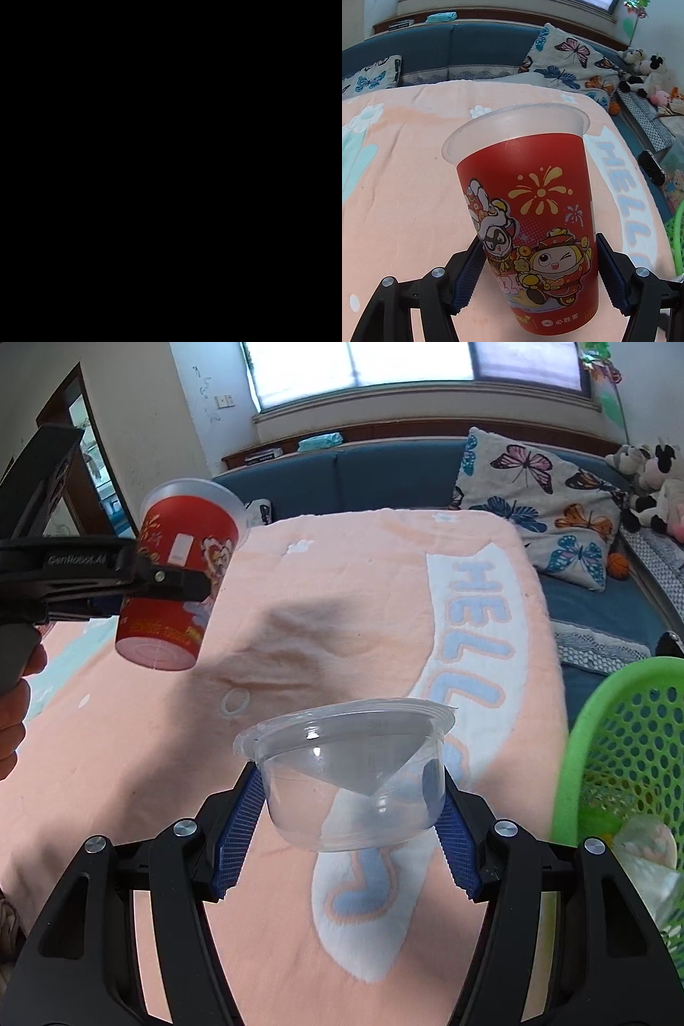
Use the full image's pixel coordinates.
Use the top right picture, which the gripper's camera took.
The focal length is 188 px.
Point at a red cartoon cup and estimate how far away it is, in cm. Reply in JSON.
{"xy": [533, 218], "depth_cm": 7.5}
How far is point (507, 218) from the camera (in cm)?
7.6
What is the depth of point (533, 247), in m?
0.08
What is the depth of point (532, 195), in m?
0.07
